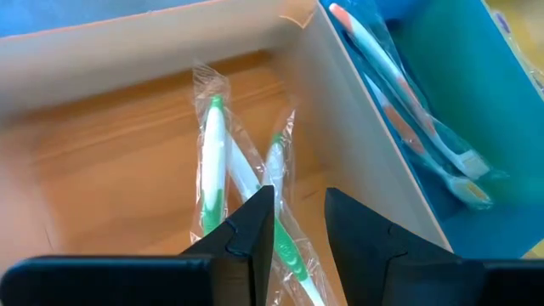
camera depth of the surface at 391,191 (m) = 0.16
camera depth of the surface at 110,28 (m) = 0.13
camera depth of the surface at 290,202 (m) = 0.18
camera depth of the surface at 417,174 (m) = 0.22
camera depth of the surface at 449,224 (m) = 0.21
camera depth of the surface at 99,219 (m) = 0.16
